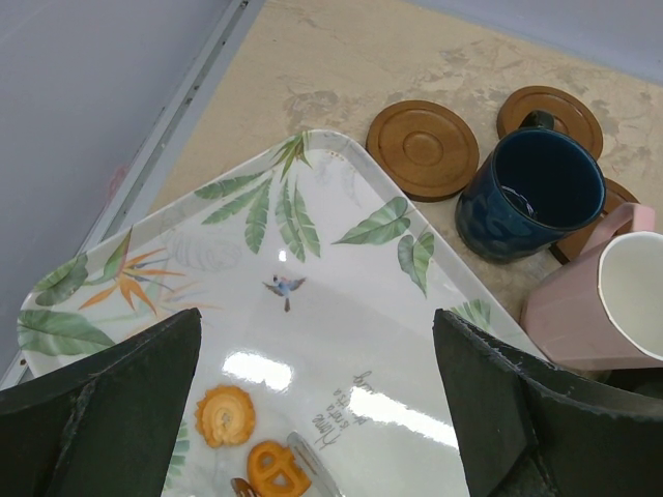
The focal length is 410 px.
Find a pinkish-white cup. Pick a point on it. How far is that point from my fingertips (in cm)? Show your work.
Where the fingertips would meet: at (315, 318), depth ≈ 14.8 cm
Pinkish-white cup: at (593, 316), depth ≈ 24.5 cm
Ahead = object depth - fingertip depth = 24.5 - 14.8 = 9.7 cm
Right of the fingertips ≈ 16.5 cm
Down from the fingertips ≈ 1.5 cm
Distance = sqrt(ahead^2 + right^2 + down^2) = sqrt(9.7^2 + 16.5^2 + 1.5^2) = 19.2 cm
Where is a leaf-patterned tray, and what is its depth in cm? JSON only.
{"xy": [316, 274], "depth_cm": 33.2}
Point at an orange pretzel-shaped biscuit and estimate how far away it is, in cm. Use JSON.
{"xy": [275, 473], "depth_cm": 27.4}
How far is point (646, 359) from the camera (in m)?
0.23
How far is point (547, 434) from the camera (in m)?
0.07
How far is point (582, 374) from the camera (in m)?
0.31
